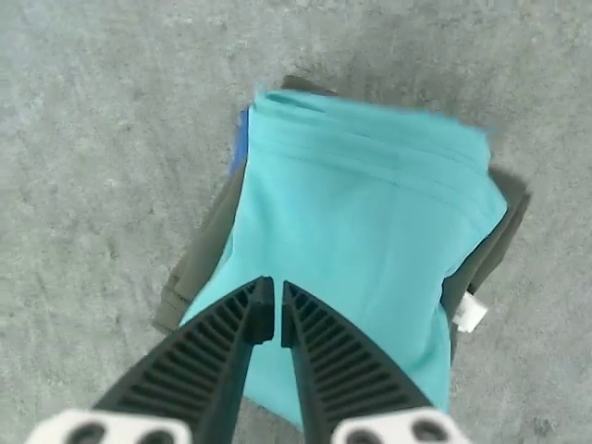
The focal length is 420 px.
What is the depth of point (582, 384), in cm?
28.8
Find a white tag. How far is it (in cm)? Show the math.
Pixel: (469, 317)
Opposite edges: (458, 331), (477, 300)
Size in the image = sqrt((477 - 458)^2 + (331 - 300)^2) = 36 px
Physical size ≈ 1.8 cm
Distance = focal length * physical size / size in the image = 420 * 1.8 / 36 = 21.0 cm
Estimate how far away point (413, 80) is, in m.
0.292
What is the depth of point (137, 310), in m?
0.287
